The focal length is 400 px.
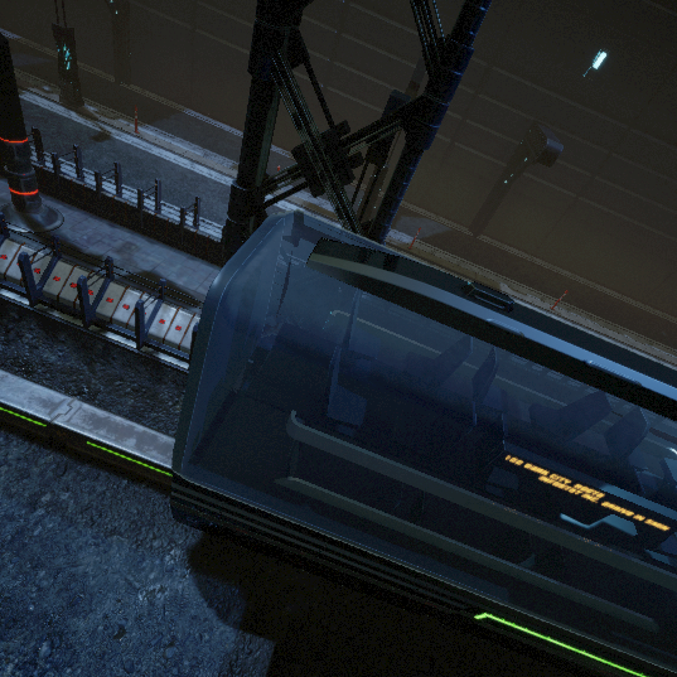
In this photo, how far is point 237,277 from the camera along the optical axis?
3.96 m

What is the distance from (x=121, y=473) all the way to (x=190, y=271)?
18.4 feet

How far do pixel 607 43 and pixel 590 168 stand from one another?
421 cm

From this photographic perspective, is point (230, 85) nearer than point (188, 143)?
No

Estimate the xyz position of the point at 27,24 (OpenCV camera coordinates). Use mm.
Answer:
(-14344, -14349, 19163)

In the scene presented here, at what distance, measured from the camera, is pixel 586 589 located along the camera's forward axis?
21.0 feet

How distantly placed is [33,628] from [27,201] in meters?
9.39

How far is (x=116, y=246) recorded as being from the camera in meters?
10.8

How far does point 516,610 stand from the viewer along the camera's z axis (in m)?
5.23

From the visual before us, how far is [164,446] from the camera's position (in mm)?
7596

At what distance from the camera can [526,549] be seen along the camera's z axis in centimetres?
543

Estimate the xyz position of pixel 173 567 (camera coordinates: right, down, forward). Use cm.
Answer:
(-292, 406, 680)

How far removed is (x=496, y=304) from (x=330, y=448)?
225 cm

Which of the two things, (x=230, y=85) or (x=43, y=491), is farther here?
(x=230, y=85)

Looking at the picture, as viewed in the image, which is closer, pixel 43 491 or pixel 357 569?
pixel 357 569

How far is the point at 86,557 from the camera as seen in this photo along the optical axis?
6.50m

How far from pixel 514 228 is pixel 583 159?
3660 mm

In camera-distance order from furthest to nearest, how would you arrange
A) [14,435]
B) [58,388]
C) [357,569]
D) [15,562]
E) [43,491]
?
[58,388] > [14,435] > [43,491] > [15,562] > [357,569]

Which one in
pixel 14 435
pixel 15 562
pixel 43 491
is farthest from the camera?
pixel 14 435

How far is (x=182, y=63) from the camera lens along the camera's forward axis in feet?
61.5

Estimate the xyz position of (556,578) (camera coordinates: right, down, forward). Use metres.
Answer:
(3.03, 3.35, 5.49)

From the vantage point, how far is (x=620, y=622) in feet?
18.9

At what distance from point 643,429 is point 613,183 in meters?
16.7
